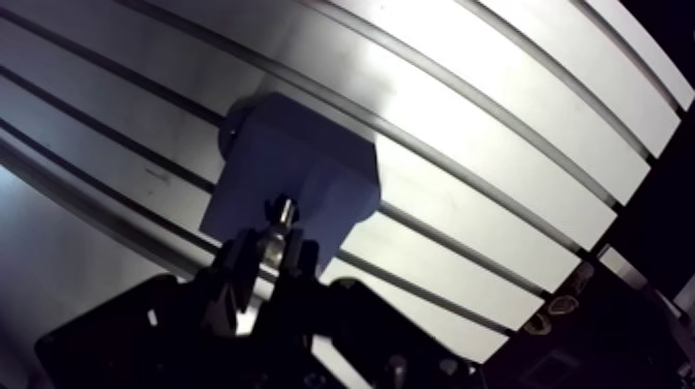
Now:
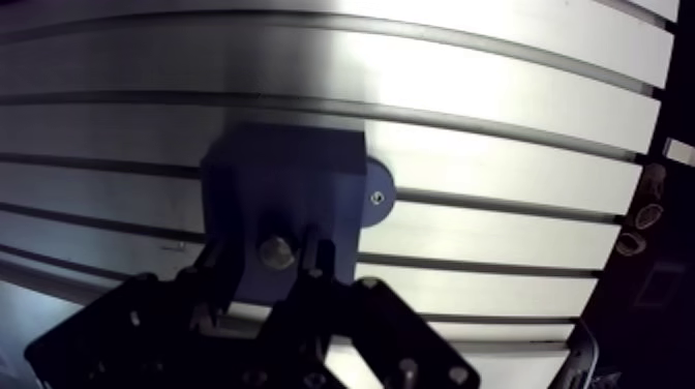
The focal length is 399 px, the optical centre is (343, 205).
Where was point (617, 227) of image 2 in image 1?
[542, 300]
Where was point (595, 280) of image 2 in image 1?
[506, 338]
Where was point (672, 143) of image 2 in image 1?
[609, 250]
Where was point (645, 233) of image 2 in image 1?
[553, 320]
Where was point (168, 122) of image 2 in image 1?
[206, 62]
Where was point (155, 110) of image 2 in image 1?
[200, 46]
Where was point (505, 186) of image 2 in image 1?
[465, 232]
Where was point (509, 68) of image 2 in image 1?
[509, 140]
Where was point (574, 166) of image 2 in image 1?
[527, 237]
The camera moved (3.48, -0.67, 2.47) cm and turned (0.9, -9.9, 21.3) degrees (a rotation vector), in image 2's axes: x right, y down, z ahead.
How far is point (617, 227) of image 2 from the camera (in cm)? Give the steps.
In image 1: (542, 300)
Lens distortion: too large to triangulate
Depth ~ 25.0 cm
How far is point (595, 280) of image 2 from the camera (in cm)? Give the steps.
In image 1: (506, 338)
Lens distortion: too large to triangulate
Depth ~ 27.2 cm
